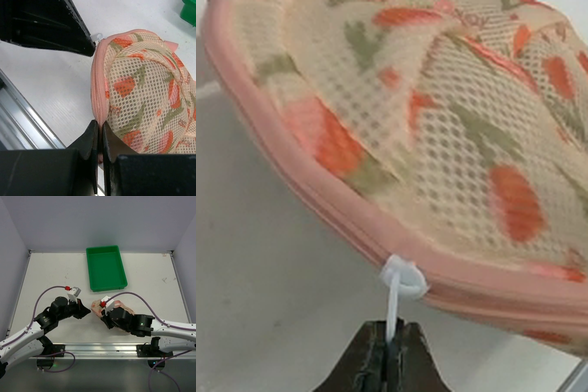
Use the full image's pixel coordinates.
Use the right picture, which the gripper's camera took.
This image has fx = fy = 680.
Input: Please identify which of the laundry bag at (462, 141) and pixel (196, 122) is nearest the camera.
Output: The laundry bag at (462, 141).
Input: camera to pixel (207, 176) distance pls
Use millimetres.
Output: 282 mm.
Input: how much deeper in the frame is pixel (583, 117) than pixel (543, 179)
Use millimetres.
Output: 60 mm.
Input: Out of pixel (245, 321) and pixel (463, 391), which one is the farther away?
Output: Pixel (463, 391).
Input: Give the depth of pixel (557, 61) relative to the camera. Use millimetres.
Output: 244 mm.
